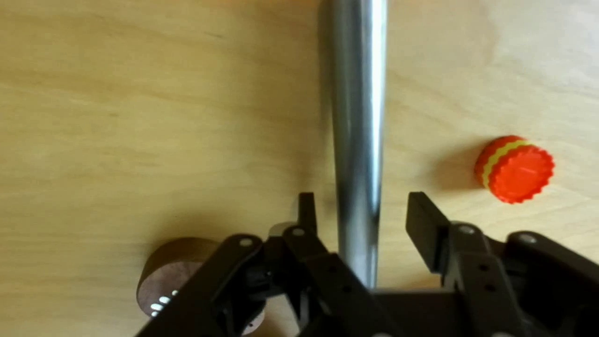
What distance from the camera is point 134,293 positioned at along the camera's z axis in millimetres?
192

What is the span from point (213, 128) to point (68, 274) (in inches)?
4.46

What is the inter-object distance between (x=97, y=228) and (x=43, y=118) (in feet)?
0.189

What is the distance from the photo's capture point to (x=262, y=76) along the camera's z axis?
147mm

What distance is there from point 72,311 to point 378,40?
21.3 centimetres

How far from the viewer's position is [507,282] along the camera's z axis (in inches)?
3.54

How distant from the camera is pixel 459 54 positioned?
6.08 inches

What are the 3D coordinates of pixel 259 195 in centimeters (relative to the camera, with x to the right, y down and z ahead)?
(-2.2, 1.3, 17.5)

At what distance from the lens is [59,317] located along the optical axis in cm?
19.3

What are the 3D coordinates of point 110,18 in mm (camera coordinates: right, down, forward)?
(-72, -57, 129)

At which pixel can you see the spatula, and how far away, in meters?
(360, 141), 0.142 meters

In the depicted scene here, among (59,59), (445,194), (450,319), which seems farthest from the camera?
(445,194)

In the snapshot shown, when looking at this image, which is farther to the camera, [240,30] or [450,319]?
[240,30]

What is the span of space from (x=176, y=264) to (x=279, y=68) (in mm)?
103

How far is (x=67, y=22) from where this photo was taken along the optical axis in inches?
5.03

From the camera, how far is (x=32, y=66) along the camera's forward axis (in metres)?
0.133

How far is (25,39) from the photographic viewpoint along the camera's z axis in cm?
12.8
